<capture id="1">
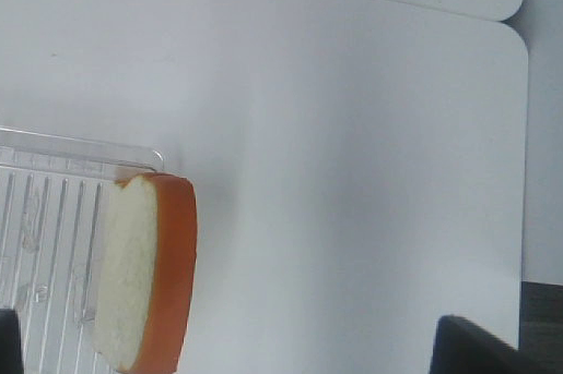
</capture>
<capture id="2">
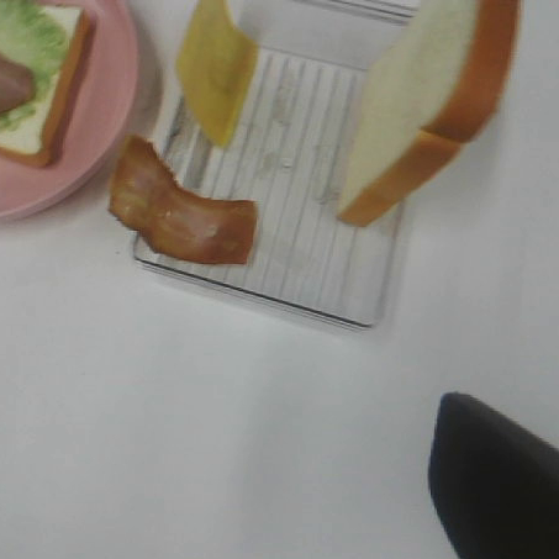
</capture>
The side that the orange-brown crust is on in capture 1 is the left.
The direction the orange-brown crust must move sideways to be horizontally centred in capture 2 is left.
